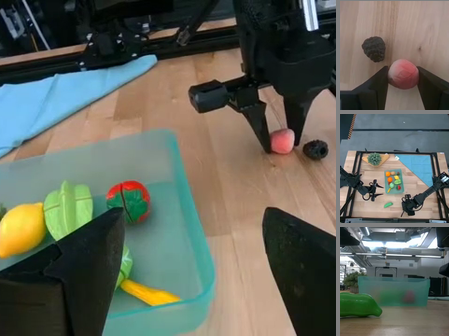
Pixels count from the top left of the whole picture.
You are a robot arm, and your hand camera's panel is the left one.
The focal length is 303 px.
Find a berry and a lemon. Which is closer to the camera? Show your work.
Berry: at (315, 150), depth ≈ 33.1 cm
Lemon: at (21, 229), depth ≈ 28.7 cm
Depths: 28.7 < 33.1
Answer: lemon
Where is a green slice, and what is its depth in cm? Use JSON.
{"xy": [70, 209], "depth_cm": 29.0}
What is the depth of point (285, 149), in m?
0.351
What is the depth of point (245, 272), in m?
0.256
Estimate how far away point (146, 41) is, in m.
0.629
